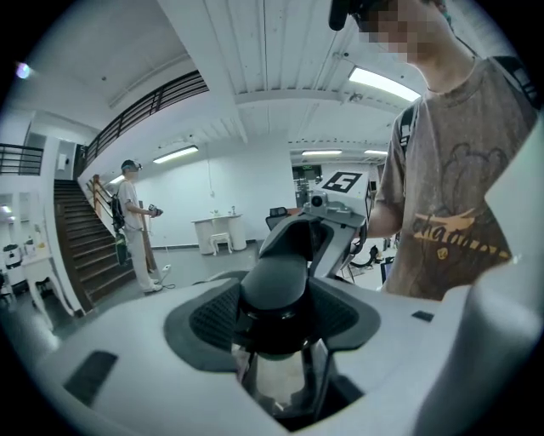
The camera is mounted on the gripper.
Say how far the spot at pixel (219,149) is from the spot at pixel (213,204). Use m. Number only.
1.35

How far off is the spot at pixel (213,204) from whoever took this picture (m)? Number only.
2.88

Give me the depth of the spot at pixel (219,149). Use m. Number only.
2.75

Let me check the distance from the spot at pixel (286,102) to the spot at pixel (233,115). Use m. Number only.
0.85

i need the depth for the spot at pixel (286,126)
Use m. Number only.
2.55

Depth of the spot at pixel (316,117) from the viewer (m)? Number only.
2.21

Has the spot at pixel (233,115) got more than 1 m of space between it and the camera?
Yes

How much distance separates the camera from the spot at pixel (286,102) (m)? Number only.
1.57

